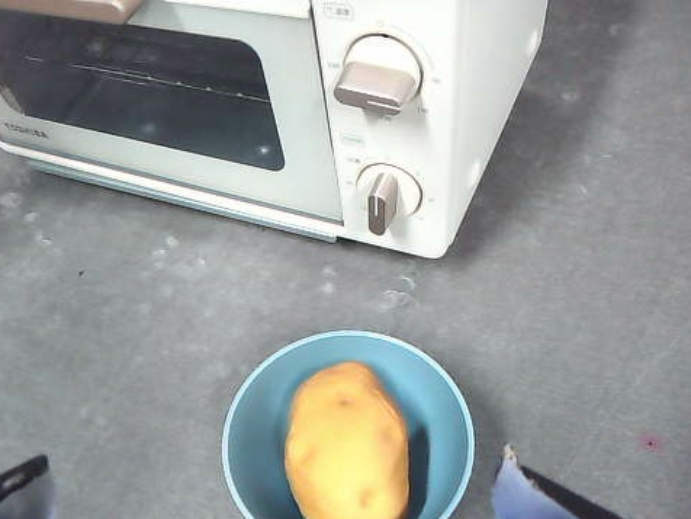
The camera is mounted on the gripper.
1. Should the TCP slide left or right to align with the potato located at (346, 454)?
right
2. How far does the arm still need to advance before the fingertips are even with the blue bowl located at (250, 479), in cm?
16.8 centimetres
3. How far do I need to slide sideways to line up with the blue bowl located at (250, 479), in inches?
left 0.5 inches
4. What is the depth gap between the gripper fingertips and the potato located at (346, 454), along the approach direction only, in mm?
154 millimetres
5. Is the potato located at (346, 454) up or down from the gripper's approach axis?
down
